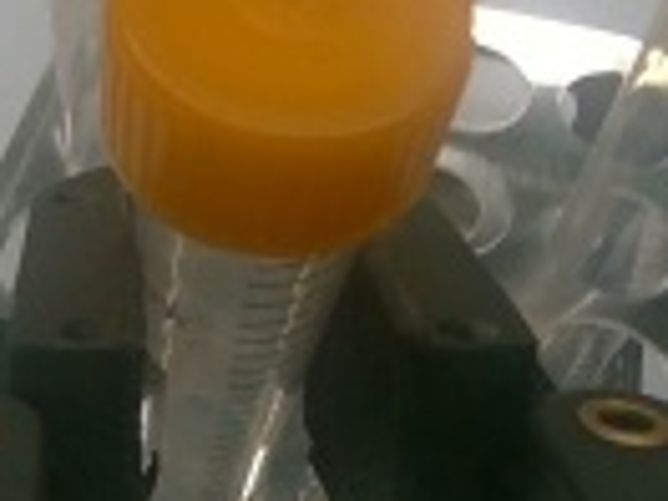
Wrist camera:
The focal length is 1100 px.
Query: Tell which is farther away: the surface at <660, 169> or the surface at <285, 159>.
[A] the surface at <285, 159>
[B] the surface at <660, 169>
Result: [B]
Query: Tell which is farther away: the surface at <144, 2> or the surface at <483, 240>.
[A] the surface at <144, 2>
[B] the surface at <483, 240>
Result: [B]
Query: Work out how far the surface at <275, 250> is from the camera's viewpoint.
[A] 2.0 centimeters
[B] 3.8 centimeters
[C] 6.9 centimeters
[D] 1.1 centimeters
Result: [C]
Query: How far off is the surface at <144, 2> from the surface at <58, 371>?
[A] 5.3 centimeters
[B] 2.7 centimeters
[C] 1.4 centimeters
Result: [B]
